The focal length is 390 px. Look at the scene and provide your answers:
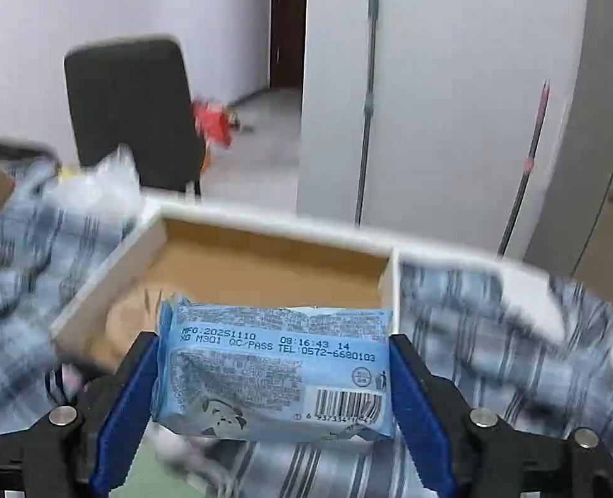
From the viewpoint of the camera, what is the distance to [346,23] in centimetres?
114.1

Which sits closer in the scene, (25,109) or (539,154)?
(539,154)

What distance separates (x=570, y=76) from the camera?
97.1 centimetres

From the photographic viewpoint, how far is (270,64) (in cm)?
387.3

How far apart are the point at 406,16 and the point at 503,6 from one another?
1.088 ft

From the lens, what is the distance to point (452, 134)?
1.23 meters

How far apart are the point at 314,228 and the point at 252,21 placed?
354.1 cm

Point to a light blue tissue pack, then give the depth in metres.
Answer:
(276, 372), 0.100 metres

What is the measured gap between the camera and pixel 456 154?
4.137 ft

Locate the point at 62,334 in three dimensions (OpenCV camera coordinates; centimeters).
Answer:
(-18.2, 6.6, 24.7)

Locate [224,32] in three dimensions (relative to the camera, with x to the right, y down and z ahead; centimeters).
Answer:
(-66.1, -183.7, 287.2)

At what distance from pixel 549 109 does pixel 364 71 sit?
659mm

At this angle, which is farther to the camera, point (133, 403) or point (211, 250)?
point (211, 250)

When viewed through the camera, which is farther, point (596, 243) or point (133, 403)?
point (596, 243)

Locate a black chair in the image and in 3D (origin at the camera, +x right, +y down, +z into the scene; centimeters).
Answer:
(131, 107), at (-48.4, -39.7, 95.6)

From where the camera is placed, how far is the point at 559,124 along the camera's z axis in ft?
3.52

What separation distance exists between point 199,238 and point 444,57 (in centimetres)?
110.0

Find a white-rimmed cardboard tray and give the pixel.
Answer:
(263, 220)

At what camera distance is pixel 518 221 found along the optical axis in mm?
1307

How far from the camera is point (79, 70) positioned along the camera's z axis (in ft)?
2.75
